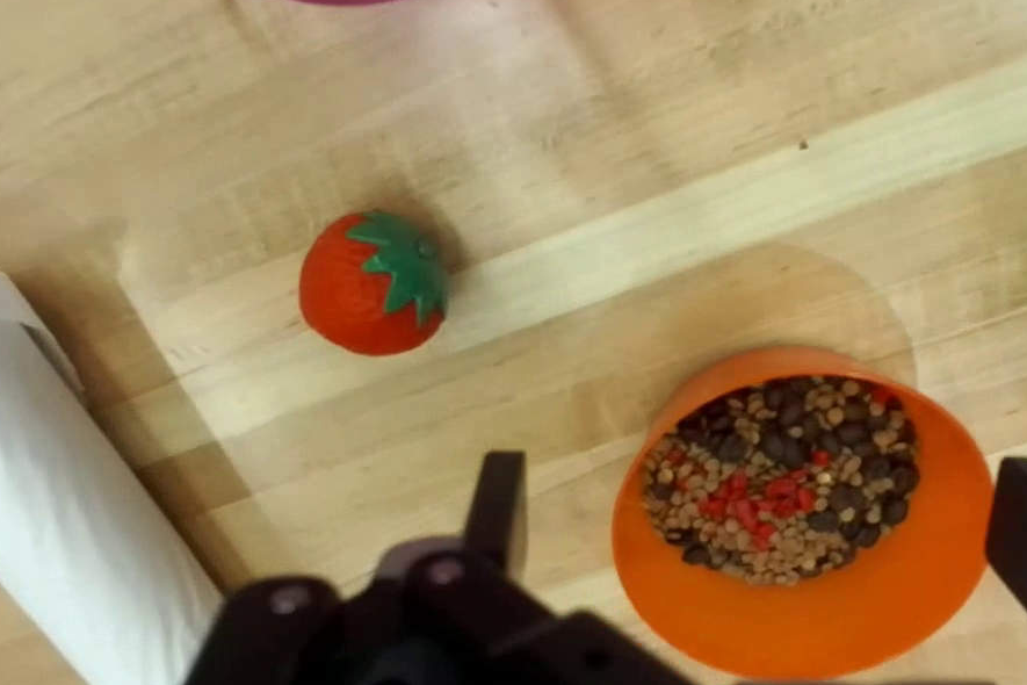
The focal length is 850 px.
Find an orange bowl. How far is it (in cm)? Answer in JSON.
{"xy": [825, 628], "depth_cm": 31.0}
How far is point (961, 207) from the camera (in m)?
0.269
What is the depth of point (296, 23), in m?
0.252
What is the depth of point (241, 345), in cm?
30.0
